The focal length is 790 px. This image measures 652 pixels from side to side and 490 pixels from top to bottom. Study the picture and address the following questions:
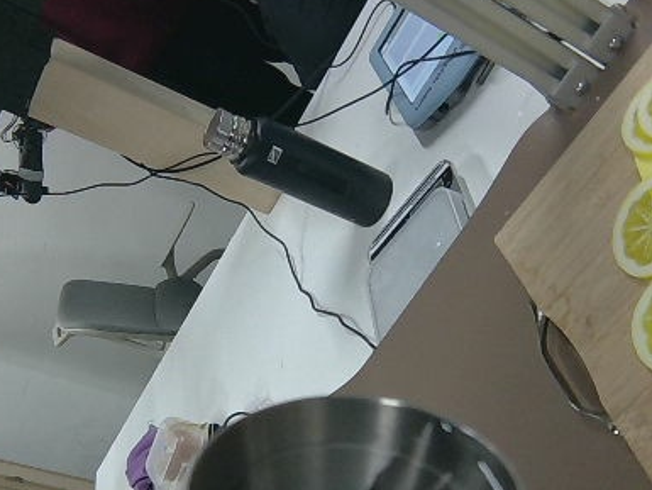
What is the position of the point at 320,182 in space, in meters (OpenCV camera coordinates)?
(-0.006, -0.071, 0.906)

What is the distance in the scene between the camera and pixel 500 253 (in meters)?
0.570

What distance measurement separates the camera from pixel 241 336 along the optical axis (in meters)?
1.191

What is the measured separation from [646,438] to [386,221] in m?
0.564

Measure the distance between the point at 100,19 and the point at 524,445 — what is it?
52.80 inches

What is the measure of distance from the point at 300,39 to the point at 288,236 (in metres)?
0.352

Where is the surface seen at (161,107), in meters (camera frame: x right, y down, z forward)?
(-0.238, -0.198, 1.144)

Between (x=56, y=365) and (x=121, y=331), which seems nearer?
(x=121, y=331)

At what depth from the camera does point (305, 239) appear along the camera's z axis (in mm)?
1115

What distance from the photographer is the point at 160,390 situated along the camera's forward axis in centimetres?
143.3

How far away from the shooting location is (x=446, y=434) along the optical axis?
20.8 centimetres

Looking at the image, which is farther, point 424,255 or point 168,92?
point 168,92

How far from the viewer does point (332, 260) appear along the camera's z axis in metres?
1.021

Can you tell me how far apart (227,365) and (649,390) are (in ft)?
2.826

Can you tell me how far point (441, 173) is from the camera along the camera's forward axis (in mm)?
830

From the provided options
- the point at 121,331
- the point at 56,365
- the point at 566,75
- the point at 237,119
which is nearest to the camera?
the point at 566,75

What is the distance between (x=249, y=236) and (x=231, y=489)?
3.660ft

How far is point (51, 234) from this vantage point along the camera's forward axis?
2.583 metres

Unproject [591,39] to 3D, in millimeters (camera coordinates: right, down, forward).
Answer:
(169, -130, 527)

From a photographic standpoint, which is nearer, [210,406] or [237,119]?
[237,119]

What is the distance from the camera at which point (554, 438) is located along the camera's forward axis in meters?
0.465

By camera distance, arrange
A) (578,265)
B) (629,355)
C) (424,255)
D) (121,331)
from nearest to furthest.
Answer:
(629,355)
(578,265)
(424,255)
(121,331)

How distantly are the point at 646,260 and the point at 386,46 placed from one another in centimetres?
66.4
